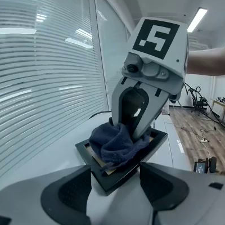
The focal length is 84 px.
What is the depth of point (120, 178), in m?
0.09
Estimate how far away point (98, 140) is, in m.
0.13
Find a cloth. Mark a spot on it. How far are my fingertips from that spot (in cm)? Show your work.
Where the fingertips would meet: at (119, 158), depth ≈ 11.0 cm
Cloth: at (114, 141), depth ≈ 11.7 cm
Forward = object depth - fingertip depth = 11.7 - 11.0 = 0.7 cm
Right of the fingertips ≈ -0.7 cm
Down from the fingertips ≈ -2.2 cm
Total distance = √(forward² + right² + down²) = √(0.7² + (-0.7)² + (-2.2)²) = 2.4 cm
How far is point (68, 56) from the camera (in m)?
0.40
